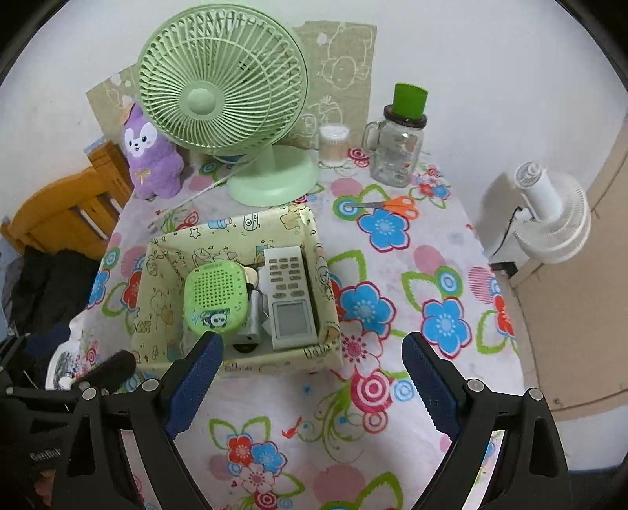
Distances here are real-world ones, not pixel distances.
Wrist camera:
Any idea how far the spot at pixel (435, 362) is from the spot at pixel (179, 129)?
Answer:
33.2 cm
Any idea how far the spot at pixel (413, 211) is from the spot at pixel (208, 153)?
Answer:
34.0 cm
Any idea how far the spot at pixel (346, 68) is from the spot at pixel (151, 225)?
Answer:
45.9 cm
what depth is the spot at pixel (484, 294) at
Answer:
29.9 cm
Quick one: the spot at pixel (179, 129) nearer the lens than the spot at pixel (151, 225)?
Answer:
yes
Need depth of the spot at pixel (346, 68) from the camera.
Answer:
33.1 cm
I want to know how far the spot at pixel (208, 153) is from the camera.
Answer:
29.2 cm
